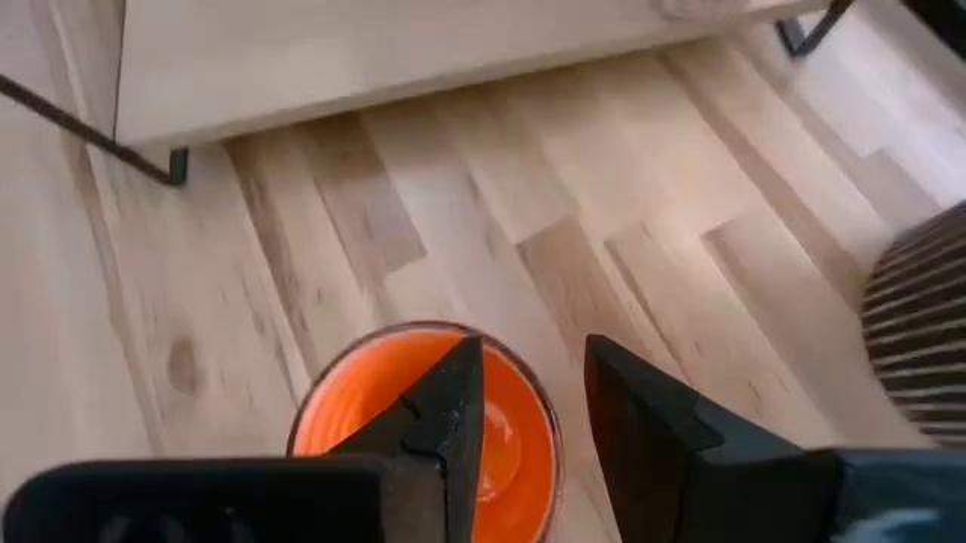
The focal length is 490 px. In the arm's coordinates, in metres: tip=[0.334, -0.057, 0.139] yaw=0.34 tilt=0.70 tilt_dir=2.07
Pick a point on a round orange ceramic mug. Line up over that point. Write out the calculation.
Round orange ceramic mug: pixel (364, 382)
Where the gripper would land: (546, 379)
Offset right in the image ≈ -0.062 m
Offset up in the image ≈ 0.001 m
Image right, in the arm's axes = (cos(yaw), sin(yaw)) = (cos(0.34), sin(0.34)) = (0.943, 0.333)
Image up, in the arm's axes = (-sin(yaw), cos(yaw)) = (-0.333, 0.943)
Move = offset right * image right + offset up * image up = -0.062 * (0.943, 0.333) + 0.001 * (-0.333, 0.943) = (-0.059, -0.020) m
Target = tip + move = (0.334, -0.057) + (-0.059, -0.020) = (0.275, -0.077) m
Distance to move = sqrt((-0.059)^2 + (-0.020)^2) = 0.062 m
Lined up before moving (within 0.02 m)? 0.062 >= 0.02, so no
